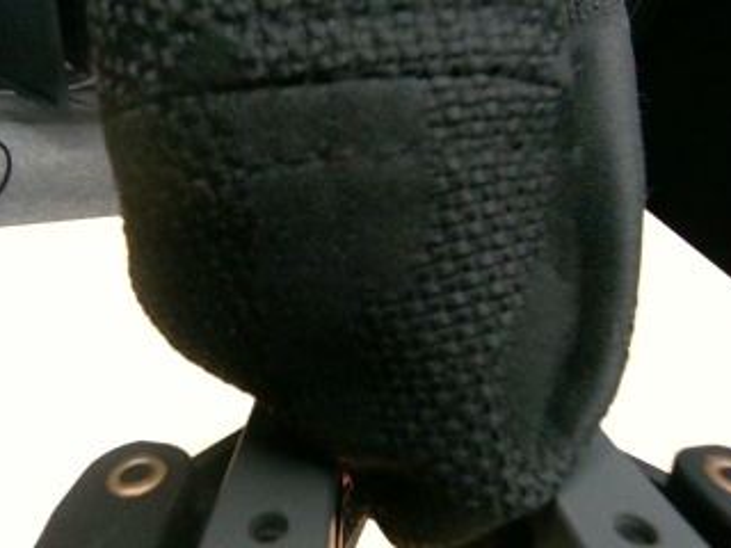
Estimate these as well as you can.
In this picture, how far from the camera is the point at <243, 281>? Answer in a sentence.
The point at <243, 281> appears at a camera distance of 5.5 cm.

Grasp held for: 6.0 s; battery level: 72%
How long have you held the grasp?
6.0 s

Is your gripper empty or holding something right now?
Holding something

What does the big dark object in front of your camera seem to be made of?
It seems to be made of coarse woven fabric.

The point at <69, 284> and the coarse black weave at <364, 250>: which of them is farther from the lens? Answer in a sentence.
Between the point at <69, 284> and the coarse black weave at <364, 250>, the object deeper in the scene is the point at <69, 284>.

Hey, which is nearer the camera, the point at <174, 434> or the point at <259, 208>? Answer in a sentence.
Weighing the point at <174, 434> against the point at <259, 208> for camera distance, the nearer is the point at <259, 208>.

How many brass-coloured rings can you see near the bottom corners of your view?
Two

